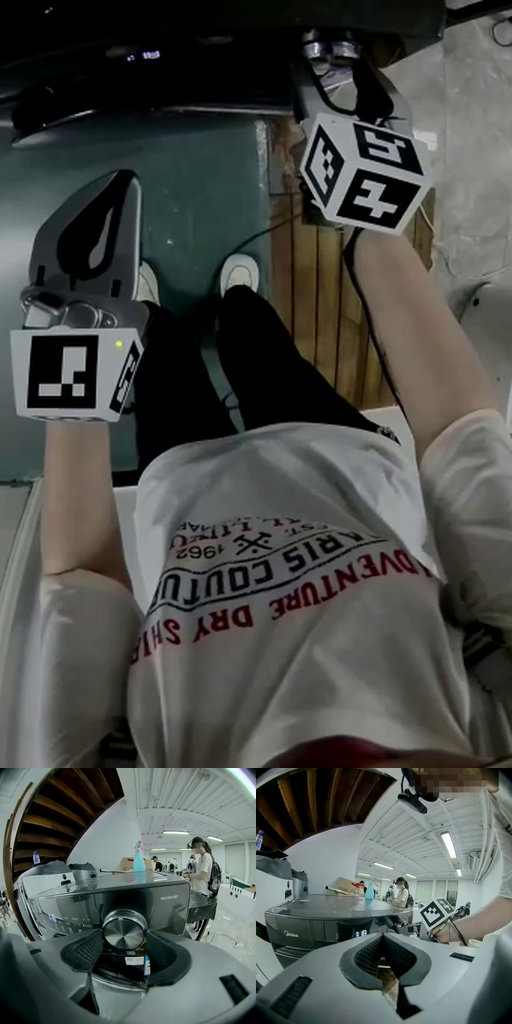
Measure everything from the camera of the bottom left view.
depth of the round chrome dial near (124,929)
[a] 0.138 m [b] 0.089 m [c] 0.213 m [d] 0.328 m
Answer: b
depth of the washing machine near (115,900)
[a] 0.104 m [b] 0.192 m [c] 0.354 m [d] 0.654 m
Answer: a
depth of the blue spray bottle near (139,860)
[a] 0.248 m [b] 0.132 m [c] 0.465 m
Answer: c
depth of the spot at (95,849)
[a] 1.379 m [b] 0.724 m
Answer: a
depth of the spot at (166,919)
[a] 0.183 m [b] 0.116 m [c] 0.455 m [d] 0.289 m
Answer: b
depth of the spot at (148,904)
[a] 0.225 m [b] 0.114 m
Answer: b
